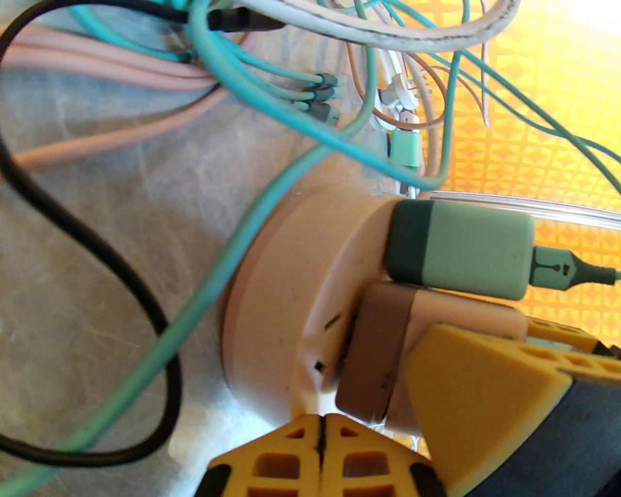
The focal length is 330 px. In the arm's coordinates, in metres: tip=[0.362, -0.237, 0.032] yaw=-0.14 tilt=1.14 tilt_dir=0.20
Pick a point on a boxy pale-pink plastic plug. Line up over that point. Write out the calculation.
Boxy pale-pink plastic plug: pixel (378, 349)
Spot straight below the gripper: (293, 410)
Gap right in the picture ≈ 0.006 m
Gap up in the picture ≈ 0.023 m
Picture right, in the arm's axes = (cos(yaw), sin(yaw)) = (cos(-0.14), sin(-0.14)) = (0.990, -0.140)
Picture up, in the arm's axes = (-sin(yaw), cos(yaw)) = (0.140, 0.990)
Move = gap right * picture right + gap up * picture up = 0.006 * (0.990, -0.140) + 0.023 * (0.140, 0.990) = (0.009, 0.022) m
Target = tip + move = (0.362, -0.237) + (0.009, 0.022) = (0.371, -0.215) m
Distance to move = sqrt(0.009^2 + 0.022^2) = 0.024 m
Lined up already (within 0.02 m)? 0.024 >= 0.02, so no
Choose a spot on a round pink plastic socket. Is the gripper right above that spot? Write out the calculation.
Round pink plastic socket: pixel (286, 301)
Spot straight below the gripper: (293, 410)
Gap right in the picture ≈ -0.006 m
Gap up in the picture ≈ 0.037 m
Picture right, in the arm's axes = (cos(yaw), sin(yaw)) = (cos(-0.14), sin(-0.14)) = (0.990, -0.140)
Picture up, in the arm's axes = (-sin(yaw), cos(yaw)) = (0.140, 0.990)
Move = gap right * picture right + gap up * picture up = -0.006 * (0.990, -0.140) + 0.037 * (0.140, 0.990) = (-0.001, 0.037) m
Target = tip + move = (0.362, -0.237) + (-0.001, 0.037) = (0.361, -0.200) m
Distance to move = sqrt((-0.001)^2 + 0.037^2) = 0.037 m
Lined up (within 0.02 m)? 0.037 >= 0.02, so no
